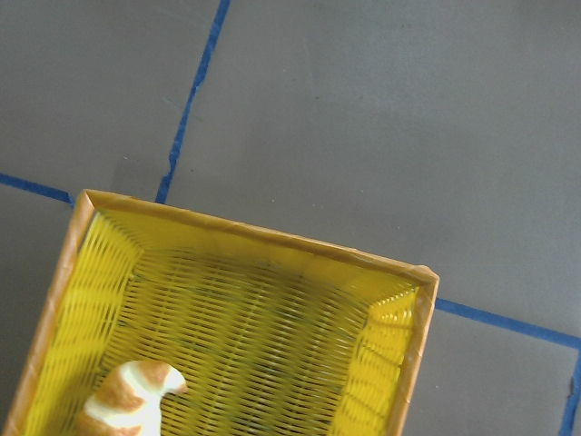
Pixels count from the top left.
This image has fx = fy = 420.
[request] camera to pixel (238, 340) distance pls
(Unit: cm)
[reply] About 36.6cm.
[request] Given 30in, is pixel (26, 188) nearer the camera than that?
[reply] Yes.
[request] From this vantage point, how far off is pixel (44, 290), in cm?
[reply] About 39.6cm.
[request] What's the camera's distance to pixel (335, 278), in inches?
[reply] About 14.0in.
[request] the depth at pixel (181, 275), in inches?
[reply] About 14.8in.
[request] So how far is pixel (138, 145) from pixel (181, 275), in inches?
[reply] About 5.3in.
